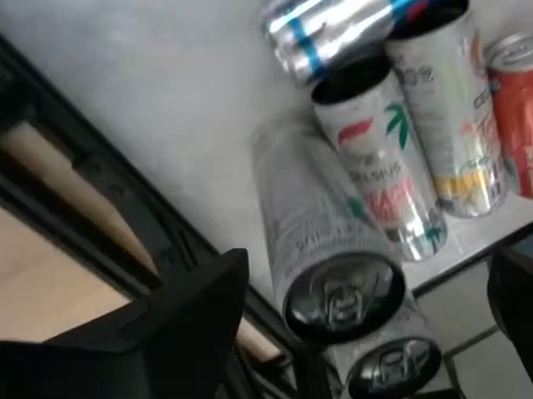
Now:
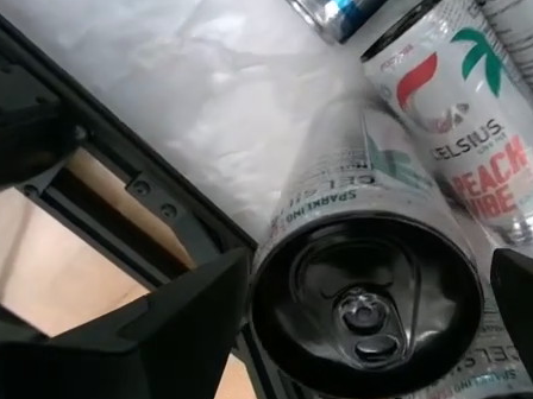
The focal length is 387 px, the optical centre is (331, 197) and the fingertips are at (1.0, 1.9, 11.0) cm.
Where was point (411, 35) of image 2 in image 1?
[360, 101]
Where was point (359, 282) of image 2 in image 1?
[343, 283]
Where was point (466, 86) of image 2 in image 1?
[386, 140]
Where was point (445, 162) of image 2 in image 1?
[360, 183]
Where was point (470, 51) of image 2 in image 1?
[393, 118]
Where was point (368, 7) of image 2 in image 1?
[330, 68]
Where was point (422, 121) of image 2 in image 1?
[352, 155]
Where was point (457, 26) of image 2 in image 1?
[388, 100]
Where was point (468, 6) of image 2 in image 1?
[396, 87]
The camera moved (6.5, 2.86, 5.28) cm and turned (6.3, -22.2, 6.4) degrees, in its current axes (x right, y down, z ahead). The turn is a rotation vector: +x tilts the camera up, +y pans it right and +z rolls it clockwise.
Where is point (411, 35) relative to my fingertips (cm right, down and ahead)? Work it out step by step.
Same point in image 1: (360, 101)
Lens distortion: small
With the camera's turn undone = (360, 101) rotated by (-6.3, 22.2, -6.4) degrees = (511, 126)
Shift in x = 511 - 411 = 100 px
Pixels from centre = 511 - 331 = 180 px
Depth = (focal length * move right - pixels from centre * move ahead) / shift = (387 * 6.5 - 180 * 5.28) / 100 = (2515.5 - 950.4) / 100 = 1565.1 / 100 = 15.7 cm
Right of the camera = (x - centre x) * depth / focal length = (411 - 331) * 15.7 / 387 = 3.2 cm
Down from the camera = (y - centre y) * depth / focal length = (35 - 197) * 15.7 / 387 = -6.6 cm
From the fingertips = (right, down, depth) - fingertips = (3.2, -6.6, 15.7) - (1.0, 1.9, 11.0) = (2.2, -8.5, 4.7) cm
If I closed now, would that point be between the fingertips? no
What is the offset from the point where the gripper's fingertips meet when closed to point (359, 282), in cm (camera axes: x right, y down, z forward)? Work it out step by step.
Same point in image 1: (343, 283)
Lens distortion: small
With the camera's turn undone = (343, 283) rotated by (-6.3, 22.2, -6.4) degrees = (520, 329)
Shift in x = 520 - 359 = 161 px
Pixels from centre = 520 - 331 = 189 px
Depth = (focal length * move right - pixels from centre * move ahead) / shift = (387 * 6.5 - 189 * 5.28) / 161 = (2515.5 - 997.92) / 161 = 1517.58 / 161 = 9.4 cm
Right of the camera = (x - centre x) * depth / focal length = (359 - 331) * 9.4 / 387 = 0.7 cm
Down from the camera = (y - centre y) * depth / focal length = (282 - 197) * 9.4 / 387 = 2.1 cm
From the fingertips = (right, down, depth) - fingertips = (0.7, 2.1, 9.4) - (1.0, 1.9, 11.0) = (-0.3, 0.2, -1.6) cm
If I closed now, would that point be between the fingertips? yes
